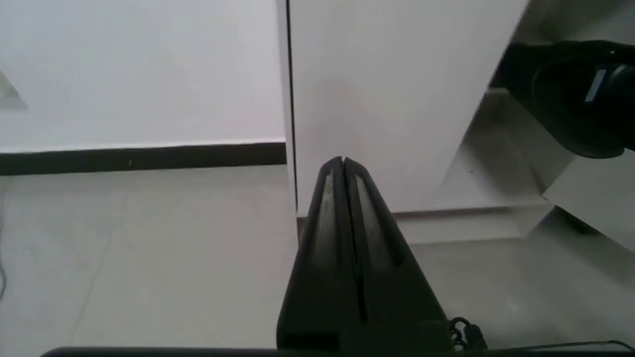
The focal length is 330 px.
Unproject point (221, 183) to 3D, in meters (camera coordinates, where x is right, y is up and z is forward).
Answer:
(-0.244, -0.003, 0.843)

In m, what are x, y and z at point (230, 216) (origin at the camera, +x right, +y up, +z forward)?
(-0.206, -0.083, 0.787)

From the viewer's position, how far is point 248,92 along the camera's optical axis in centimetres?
73.3

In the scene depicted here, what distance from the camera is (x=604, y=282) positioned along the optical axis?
28.45 inches

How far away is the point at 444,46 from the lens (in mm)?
390

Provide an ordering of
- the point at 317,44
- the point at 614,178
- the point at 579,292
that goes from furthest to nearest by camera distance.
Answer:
1. the point at 579,292
2. the point at 614,178
3. the point at 317,44

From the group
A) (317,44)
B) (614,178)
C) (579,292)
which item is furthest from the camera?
(579,292)

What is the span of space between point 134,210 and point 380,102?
2.169 ft

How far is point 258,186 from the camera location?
2.755 feet

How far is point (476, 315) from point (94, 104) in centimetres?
95.7

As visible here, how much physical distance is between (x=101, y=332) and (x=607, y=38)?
105.7cm

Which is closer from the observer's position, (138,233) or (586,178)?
(586,178)

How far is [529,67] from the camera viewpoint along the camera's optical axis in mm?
436

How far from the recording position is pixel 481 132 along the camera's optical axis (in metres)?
0.777

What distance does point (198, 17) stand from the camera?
2.005ft

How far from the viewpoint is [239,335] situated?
625 millimetres

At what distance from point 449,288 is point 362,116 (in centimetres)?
46.8

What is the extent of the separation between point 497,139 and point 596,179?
225mm

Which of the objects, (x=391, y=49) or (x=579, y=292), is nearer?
(x=391, y=49)

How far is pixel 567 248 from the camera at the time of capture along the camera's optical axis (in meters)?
0.772

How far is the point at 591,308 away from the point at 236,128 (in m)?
0.905

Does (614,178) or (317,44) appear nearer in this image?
(317,44)

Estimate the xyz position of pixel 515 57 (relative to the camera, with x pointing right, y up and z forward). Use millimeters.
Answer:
(299, 188, 472)
